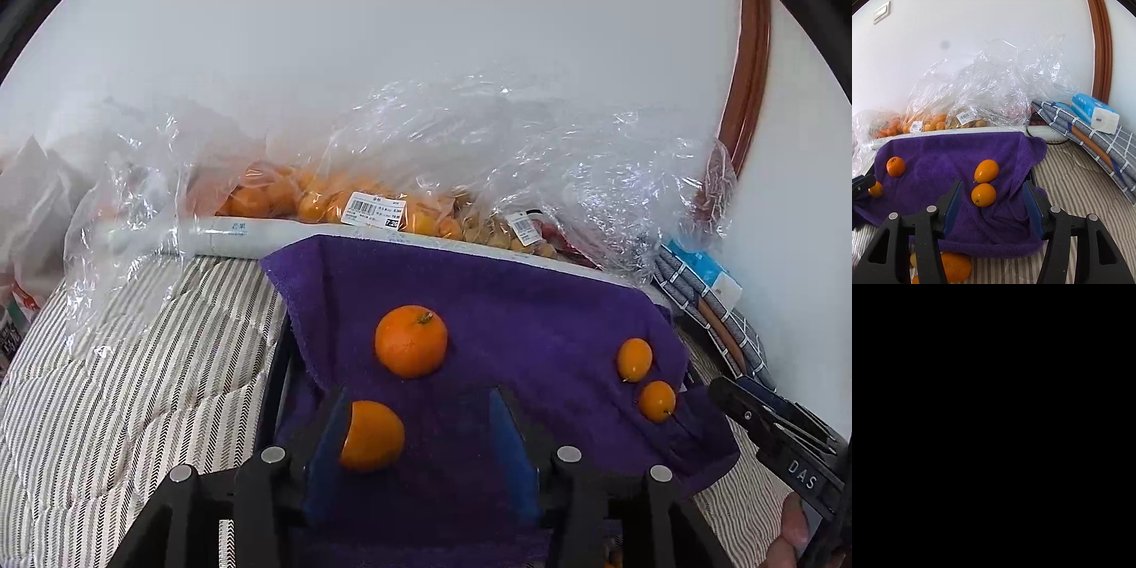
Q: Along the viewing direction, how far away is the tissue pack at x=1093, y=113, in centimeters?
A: 23.4 cm
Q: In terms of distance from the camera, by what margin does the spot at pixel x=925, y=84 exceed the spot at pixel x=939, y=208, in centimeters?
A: 28.0 cm
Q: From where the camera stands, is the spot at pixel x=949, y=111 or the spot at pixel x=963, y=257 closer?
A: the spot at pixel x=963, y=257
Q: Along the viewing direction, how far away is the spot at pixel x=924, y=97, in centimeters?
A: 36.6 cm
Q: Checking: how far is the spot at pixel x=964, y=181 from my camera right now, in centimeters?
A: 20.3 cm
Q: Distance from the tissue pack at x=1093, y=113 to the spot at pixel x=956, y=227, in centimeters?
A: 33.3 cm
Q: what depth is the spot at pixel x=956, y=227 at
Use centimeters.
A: 14.3 cm
